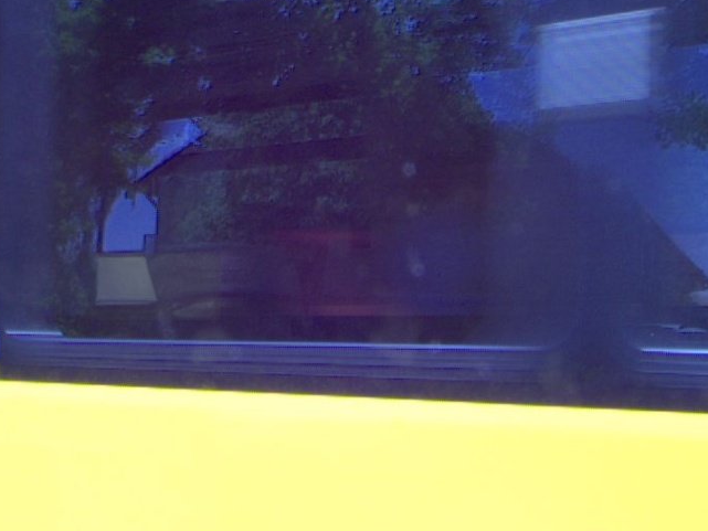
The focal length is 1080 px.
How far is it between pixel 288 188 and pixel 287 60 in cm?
60

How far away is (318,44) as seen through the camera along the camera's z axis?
17.0 ft

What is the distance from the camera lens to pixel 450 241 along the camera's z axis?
2.19m

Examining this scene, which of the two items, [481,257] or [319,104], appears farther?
[319,104]

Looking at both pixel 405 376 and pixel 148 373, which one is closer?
pixel 405 376

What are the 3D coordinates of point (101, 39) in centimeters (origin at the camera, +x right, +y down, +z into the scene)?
(-127, -109, 545)

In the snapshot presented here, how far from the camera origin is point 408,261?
86.1 inches

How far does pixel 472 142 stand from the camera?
90.1 inches

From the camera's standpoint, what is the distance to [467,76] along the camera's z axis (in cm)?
225

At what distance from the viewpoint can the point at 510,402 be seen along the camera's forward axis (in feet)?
6.93

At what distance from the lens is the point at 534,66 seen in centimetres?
224

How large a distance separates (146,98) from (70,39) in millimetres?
1843

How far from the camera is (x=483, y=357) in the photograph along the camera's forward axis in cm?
215

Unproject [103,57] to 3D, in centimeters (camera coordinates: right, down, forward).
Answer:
(-129, -103, 560)

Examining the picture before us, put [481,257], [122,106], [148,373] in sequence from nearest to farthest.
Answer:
[481,257] → [148,373] → [122,106]

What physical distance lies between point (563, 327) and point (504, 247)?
21cm

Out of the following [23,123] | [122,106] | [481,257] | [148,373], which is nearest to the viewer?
[481,257]

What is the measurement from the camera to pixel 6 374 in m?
2.87

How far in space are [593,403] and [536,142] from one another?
51cm

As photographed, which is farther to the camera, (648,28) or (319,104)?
(319,104)

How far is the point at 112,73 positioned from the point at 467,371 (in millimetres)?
4008

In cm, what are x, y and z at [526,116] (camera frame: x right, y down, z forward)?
(34, -28, 215)

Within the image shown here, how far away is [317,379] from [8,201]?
1810 millimetres
